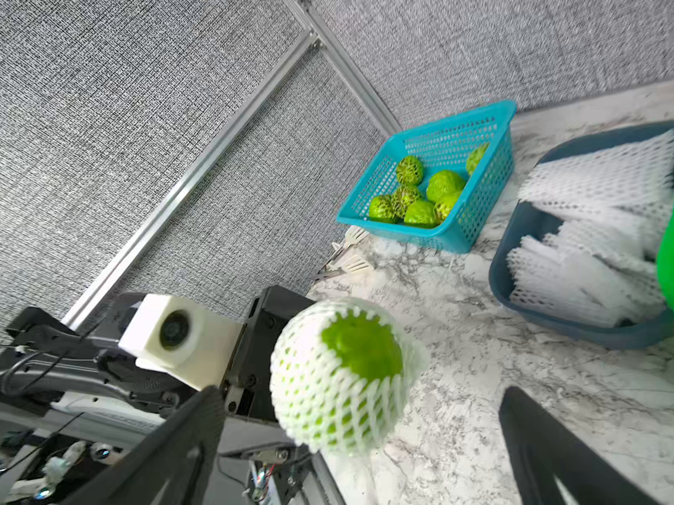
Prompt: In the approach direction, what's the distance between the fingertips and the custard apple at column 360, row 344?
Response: 37 mm

